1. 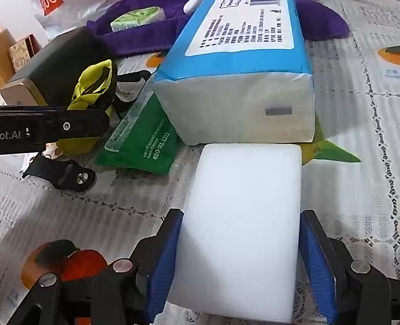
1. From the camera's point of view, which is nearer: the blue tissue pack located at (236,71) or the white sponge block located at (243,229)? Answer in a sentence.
The white sponge block is closer.
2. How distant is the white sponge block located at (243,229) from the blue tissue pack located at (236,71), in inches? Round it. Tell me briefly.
About 3 inches.
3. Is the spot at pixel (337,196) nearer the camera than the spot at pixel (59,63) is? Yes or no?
Yes
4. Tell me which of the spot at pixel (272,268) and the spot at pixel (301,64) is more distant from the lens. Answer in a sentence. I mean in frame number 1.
The spot at pixel (301,64), it's more distant.
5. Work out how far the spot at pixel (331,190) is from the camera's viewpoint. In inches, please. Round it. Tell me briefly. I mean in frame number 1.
5 inches, roughly.
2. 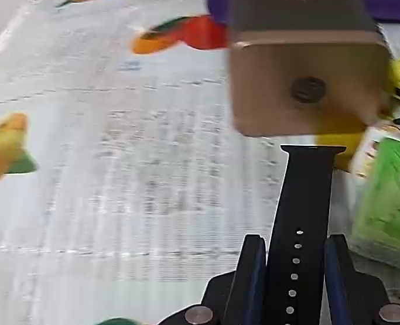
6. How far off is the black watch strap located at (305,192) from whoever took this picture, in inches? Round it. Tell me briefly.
Roughly 5 inches from the viewpoint.
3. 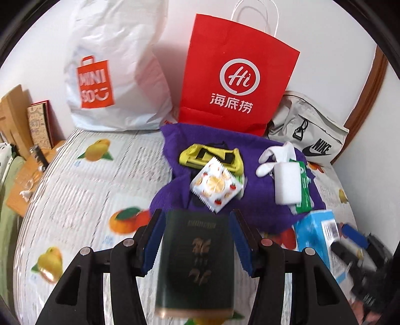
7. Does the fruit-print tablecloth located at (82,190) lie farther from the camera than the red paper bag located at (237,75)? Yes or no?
No
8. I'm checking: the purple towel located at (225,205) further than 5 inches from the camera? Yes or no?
Yes
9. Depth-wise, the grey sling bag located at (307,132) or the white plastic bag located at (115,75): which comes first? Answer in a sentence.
It looks like the white plastic bag is nearer.
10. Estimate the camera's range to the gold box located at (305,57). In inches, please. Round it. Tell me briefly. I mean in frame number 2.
Approximately 6 inches.
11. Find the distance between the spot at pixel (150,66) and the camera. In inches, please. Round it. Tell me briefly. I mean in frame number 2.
10 inches.
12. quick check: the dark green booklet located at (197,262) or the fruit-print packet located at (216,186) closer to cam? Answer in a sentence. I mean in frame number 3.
The dark green booklet is nearer.
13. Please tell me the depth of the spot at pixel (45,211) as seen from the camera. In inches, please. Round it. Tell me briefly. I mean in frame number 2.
Estimated at 7 inches.
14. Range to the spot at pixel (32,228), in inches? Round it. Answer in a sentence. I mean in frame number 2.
I'd say 7 inches.
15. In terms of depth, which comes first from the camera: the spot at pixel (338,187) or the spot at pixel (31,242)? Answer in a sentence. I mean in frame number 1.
The spot at pixel (338,187) is closer.
